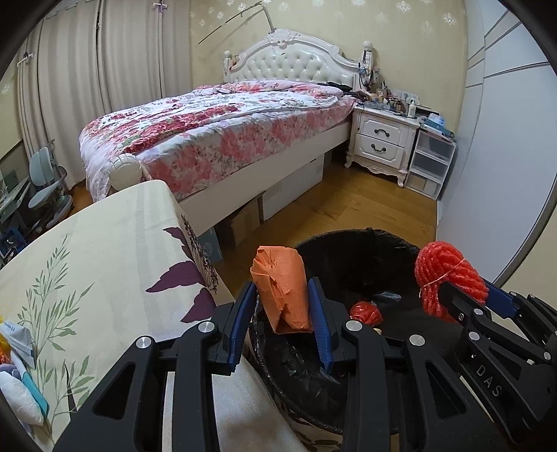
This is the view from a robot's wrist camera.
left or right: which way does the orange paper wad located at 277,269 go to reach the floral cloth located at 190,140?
left
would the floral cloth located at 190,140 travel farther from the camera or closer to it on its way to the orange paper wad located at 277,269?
closer
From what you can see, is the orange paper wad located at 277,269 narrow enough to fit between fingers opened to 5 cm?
Yes
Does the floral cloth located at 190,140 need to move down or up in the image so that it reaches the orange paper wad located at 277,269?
down
